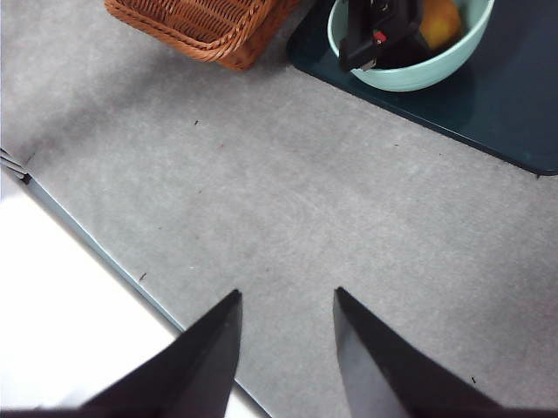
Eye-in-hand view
> Looking at this photo, what's the depth of the bowl seen at (410,73) (cm)? Tell me briefly.
27.1 centimetres, roughly.
> From the camera, how far is the spot at (329,404) (cm)? Tell me briefly.
Roughly 27.6 centimetres.
> Distance from camera to the spot at (86,399): does it exceed 20 centimetres?
Yes
> Camera-to-spot at (542,123) range (cm)? Tell me briefly.
Estimated at 29.2 centimetres.
> The bowl seen at (410,73) is how far from the spot at (139,100) (cm)? Tell me briefly.
Straight line: 29.3 centimetres.
> distance camera the spot at (139,100)
Give it in cm. Tell me briefly.
I'd estimate 42.9 centimetres.
